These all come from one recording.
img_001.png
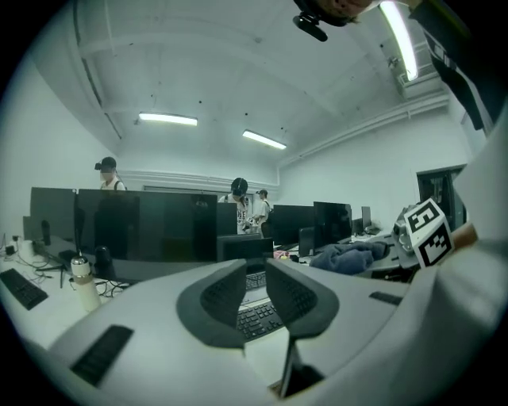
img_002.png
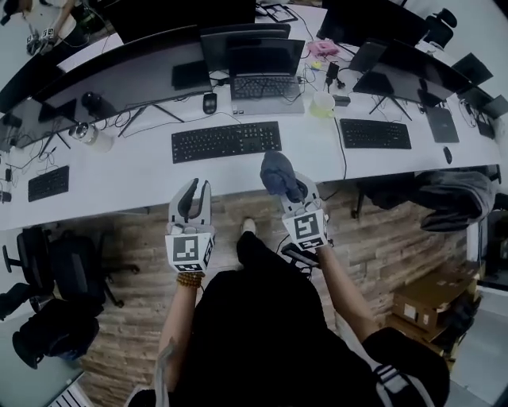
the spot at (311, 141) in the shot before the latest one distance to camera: 10.5 feet
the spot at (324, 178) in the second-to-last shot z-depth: 9.7 feet
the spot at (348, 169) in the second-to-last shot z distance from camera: 8.0 feet
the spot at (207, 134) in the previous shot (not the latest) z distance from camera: 9.8 feet
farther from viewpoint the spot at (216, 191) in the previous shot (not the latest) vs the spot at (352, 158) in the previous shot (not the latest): the spot at (216, 191) in the previous shot (not the latest)
